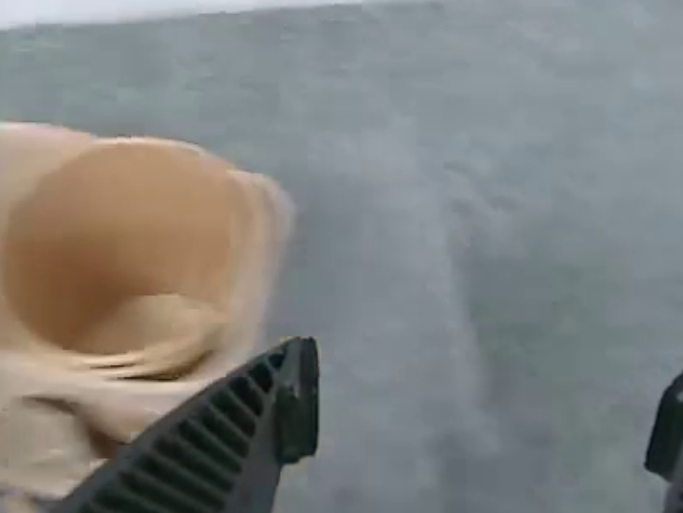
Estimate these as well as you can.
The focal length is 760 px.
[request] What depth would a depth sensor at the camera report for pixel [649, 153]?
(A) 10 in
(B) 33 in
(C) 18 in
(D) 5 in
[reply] C
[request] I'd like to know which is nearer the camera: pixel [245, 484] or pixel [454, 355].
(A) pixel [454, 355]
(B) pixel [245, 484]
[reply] B
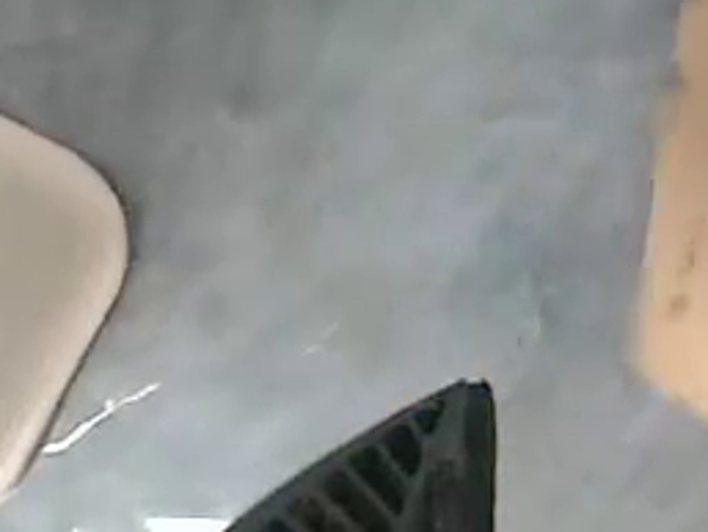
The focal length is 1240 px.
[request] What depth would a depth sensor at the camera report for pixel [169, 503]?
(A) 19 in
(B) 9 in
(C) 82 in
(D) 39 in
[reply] B
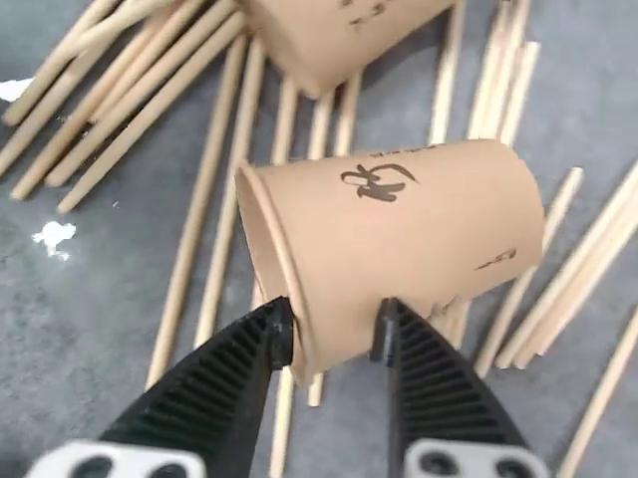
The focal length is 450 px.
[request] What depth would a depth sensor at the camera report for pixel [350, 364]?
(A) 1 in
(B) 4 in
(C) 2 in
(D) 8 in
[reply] D
